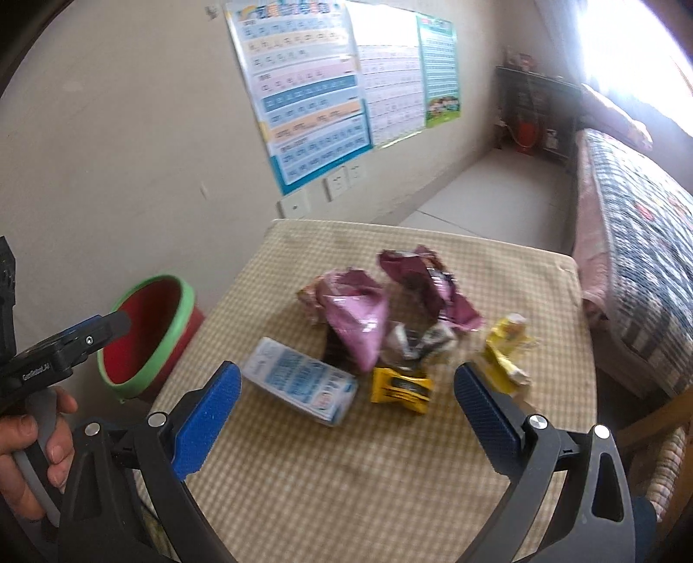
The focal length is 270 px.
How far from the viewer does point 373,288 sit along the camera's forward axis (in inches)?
11.99

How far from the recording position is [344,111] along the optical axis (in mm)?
686

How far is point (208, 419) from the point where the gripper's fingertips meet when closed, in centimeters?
7.3

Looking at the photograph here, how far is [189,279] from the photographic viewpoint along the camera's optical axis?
60.2cm

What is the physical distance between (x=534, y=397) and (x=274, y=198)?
0.719m

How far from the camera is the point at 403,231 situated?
16.38 inches

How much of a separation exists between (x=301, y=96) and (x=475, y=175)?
125.8 centimetres

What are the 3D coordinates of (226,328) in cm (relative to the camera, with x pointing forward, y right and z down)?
(34.4, -16.9, 5.2)

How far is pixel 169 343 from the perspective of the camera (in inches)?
12.02

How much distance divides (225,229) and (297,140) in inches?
12.18

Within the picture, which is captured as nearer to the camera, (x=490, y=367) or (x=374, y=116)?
(x=490, y=367)

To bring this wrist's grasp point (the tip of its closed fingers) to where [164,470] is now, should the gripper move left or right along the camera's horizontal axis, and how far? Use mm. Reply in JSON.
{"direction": "left", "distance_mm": 47}

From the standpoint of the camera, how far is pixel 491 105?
4.502ft

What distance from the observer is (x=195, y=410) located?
0.231 ft

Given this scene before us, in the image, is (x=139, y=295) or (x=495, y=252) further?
(x=139, y=295)

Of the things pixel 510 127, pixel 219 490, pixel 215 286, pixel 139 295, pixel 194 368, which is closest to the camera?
pixel 219 490

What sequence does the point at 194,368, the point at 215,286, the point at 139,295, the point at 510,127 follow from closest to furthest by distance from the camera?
the point at 194,368, the point at 139,295, the point at 215,286, the point at 510,127

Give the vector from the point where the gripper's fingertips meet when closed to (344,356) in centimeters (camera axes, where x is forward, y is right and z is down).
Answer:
(13.2, -0.3, 2.8)

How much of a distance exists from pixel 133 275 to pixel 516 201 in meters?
1.660

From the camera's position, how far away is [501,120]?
1.522 meters

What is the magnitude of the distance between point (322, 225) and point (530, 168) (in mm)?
1839

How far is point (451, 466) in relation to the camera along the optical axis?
19.3 cm

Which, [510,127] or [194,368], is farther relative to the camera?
[510,127]

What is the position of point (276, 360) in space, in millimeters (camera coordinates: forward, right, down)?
(257, -71, 69)

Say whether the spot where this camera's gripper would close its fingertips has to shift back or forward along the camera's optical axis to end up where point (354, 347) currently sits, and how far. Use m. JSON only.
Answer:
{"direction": "forward", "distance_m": 0.099}

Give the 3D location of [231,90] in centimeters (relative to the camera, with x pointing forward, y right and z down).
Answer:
(43.6, -26.5, -46.3)

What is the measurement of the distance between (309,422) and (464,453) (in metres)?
0.158
